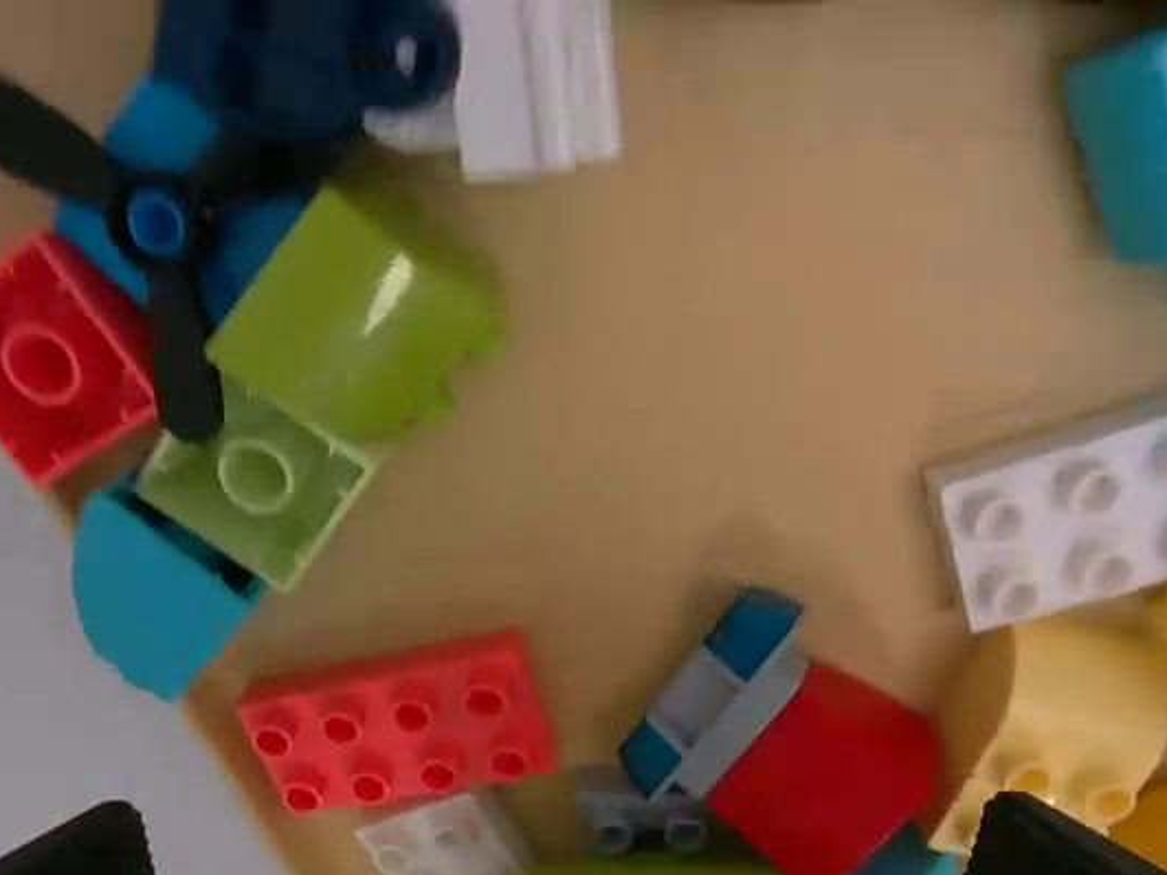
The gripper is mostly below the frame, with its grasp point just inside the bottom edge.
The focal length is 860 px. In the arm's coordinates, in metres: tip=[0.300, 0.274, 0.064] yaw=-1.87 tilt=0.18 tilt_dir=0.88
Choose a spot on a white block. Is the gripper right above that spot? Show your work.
White block: pixel (1102, 502)
Where the gripper would land: (632, 545)
Error right in the image ≈ 0.084 m
Error up in the image ≈ 0.015 m
Image right, in the arm's axes = (cos(yaw), sin(yaw)) = (cos(-1.87), sin(-1.87)) = (-0.295, -0.956)
Image up, in the arm's axes = (-sin(yaw), cos(yaw)) = (0.956, -0.295)
Move = error right × image right + error up × image up = 0.084 × (-0.295, -0.956) + 0.015 × (0.956, -0.295) = (-0.010, -0.085) m
Goal = tip + move = (0.300, 0.274) + (-0.010, -0.085) = (0.290, 0.189) m
Distance to move = √((-0.010)² + (-0.085)²) = 0.086 m
Lined up (within 0.02 m)? 0.086 ≥ 0.02, so no
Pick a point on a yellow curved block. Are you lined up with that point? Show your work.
Yellow curved block: pixel (1051, 733)
Where the gripper would land: (632, 545)
Error right in the image ≈ 0.081 m
Error up in the image ≈ -0.029 m
Image right, in the arm's axes = (cos(yaw), sin(yaw)) = (cos(-1.87), sin(-1.87)) = (-0.295, -0.956)
Image up, in the arm's axes = (-sin(yaw), cos(yaw)) = (0.956, -0.295)
Move = error right × image right + error up × image up = 0.081 × (-0.295, -0.956) + (-0.029) × (0.956, -0.295) = (-0.052, -0.069) m
Goal = tip + move = (0.300, 0.274) + (-0.052, -0.069) = (0.248, 0.205) m
Distance to move = √((-0.052)² + (-0.069)²) = 0.086 m
Lined up (within 0.02 m)? 0.086 ≥ 0.02, so no
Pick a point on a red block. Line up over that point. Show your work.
Red block: pixel (825, 774)
Where the gripper would land: (632, 545)
Error right in the image ≈ 0.040 m
Error up in the image ≈ -0.037 m
Image right, in the arm's axes = (cos(yaw), sin(yaw)) = (cos(-1.87), sin(-1.87)) = (-0.295, -0.956)
Image up, in the arm's axes = (-sin(yaw), cos(yaw)) = (0.956, -0.295)
Move = error right × image right + error up × image up = 0.040 × (-0.295, -0.956) + (-0.037) × (0.956, -0.295) = (-0.047, -0.027) m
Goal = tip + move = (0.300, 0.274) + (-0.047, -0.027) = (0.253, 0.247) m
Distance to move = √((-0.047)² + (-0.027)²) = 0.054 m
Lined up to begin with (within 0.02 m)? 0.054 ≥ 0.02, so no
